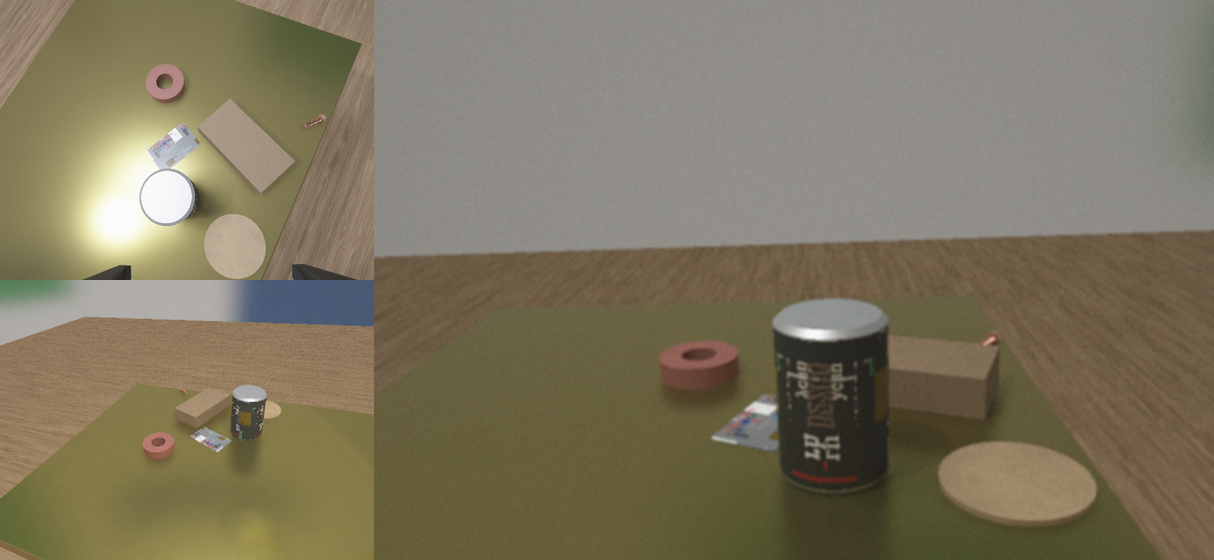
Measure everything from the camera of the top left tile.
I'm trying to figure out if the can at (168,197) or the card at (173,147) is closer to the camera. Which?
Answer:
the can
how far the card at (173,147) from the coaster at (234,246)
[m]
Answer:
~0.192 m
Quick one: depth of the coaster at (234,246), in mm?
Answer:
~401 mm
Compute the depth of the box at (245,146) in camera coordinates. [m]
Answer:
~0.407 m
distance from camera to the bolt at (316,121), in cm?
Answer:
~43.0 cm
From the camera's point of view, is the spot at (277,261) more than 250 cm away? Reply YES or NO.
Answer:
NO
